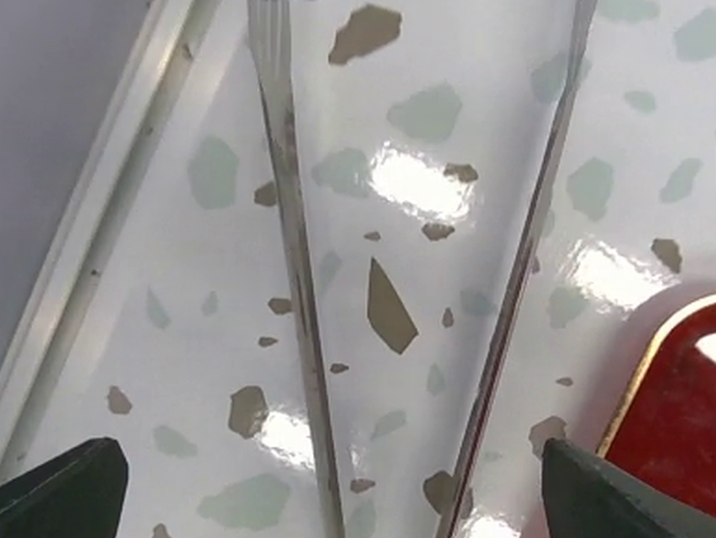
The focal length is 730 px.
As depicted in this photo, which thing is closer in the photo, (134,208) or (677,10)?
(677,10)

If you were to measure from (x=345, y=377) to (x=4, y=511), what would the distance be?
0.155 m

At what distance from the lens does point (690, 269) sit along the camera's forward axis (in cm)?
23.0

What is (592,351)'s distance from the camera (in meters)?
0.235

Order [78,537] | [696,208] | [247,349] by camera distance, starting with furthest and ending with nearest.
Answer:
[247,349], [696,208], [78,537]

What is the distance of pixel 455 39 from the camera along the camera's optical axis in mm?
240

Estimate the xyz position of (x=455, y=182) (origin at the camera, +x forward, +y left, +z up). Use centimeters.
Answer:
(24.1, -3.2, 2.8)

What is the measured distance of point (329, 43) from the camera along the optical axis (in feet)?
0.809

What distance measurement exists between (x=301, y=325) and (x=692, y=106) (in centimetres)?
14.5

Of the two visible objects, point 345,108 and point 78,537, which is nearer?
point 78,537

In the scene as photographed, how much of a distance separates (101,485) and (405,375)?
12.9 cm

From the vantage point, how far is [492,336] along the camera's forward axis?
0.240m

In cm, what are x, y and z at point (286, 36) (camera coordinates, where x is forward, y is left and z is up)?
(24.9, 2.4, 7.7)

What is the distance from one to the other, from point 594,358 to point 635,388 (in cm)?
2.3

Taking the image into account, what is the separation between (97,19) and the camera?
0.839 feet

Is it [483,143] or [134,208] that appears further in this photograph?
[134,208]

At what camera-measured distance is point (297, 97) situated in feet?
0.816

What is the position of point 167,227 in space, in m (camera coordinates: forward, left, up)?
(0.256, 0.066, 0.014)

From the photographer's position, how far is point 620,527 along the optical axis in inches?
3.96

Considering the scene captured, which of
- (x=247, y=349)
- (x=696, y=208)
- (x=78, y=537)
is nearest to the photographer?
(x=78, y=537)

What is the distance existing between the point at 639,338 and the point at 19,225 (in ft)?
0.718

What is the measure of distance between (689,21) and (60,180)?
0.729 ft

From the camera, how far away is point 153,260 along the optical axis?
0.257m
